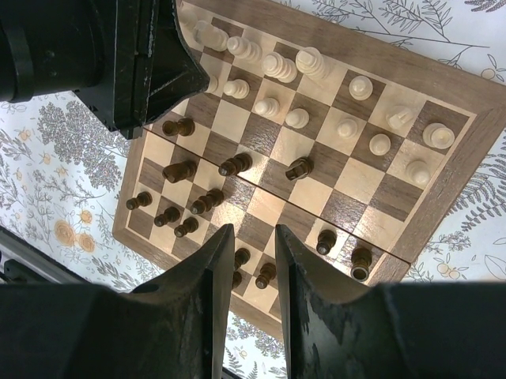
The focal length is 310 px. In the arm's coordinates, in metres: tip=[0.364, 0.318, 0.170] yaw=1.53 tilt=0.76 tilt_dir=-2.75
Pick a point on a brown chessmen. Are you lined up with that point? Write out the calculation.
Brown chessmen: at (143, 200)
Spot straight below the gripper: (309, 187)
Offset right in the image ≈ -0.172 m
Offset up in the image ≈ -0.023 m
Image right, in the arm's axes = (cos(yaw), sin(yaw)) = (cos(1.53), sin(1.53)) = (0.041, 0.999)
Image up, in the arm's axes = (-sin(yaw), cos(yaw)) = (-0.999, 0.041)
Move = offset right × image right + offset up × image up = -0.172 × (0.041, 0.999) + (-0.023) × (-0.999, 0.041) = (0.016, -0.173) m
Goal = tip + move = (0.364, 0.318) + (0.016, -0.173) = (0.380, 0.145) m
Distance to move = √(0.016² + (-0.173)²) = 0.174 m
Lined up (within 0.02 m)? 0.174 ≥ 0.02, so no
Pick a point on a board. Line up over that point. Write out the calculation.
Board: at (357, 193)
Spot straight below the gripper: (309, 187)
Offset right in the image ≈ 0.039 m
Offset up in the image ≈ -0.002 m
Image right, in the arm's axes = (cos(yaw), sin(yaw)) = (cos(1.53), sin(1.53)) = (0.041, 0.999)
Image up, in the arm's axes = (-sin(yaw), cos(yaw)) = (-0.999, 0.041)
Move = offset right × image right + offset up × image up = 0.039 × (0.041, 0.999) + (-0.002) × (-0.999, 0.041) = (0.004, 0.039) m
Goal = tip + move = (0.364, 0.318) + (0.004, 0.039) = (0.368, 0.357) m
Distance to move = √(0.004² + 0.039²) = 0.039 m
Lined up before moving (within 0.02 m)? 0.039 ≥ 0.02, so no
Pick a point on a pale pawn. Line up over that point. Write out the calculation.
Pale pawn: at (241, 47)
Spot straight below the gripper: (309, 187)
Offset right in the image ≈ -0.043 m
Offset up in the image ≈ 0.107 m
Image right, in the arm's axes = (cos(yaw), sin(yaw)) = (cos(1.53), sin(1.53)) = (0.041, 0.999)
Image up, in the arm's axes = (-sin(yaw), cos(yaw)) = (-0.999, 0.041)
Move = offset right × image right + offset up × image up = -0.043 × (0.041, 0.999) + 0.107 × (-0.999, 0.041) = (-0.109, -0.039) m
Goal = tip + move = (0.364, 0.318) + (-0.109, -0.039) = (0.255, 0.279) m
Distance to move = √((-0.109)² + (-0.039)²) = 0.116 m
Lined up before moving (within 0.02 m)? 0.116 ≥ 0.02, so no
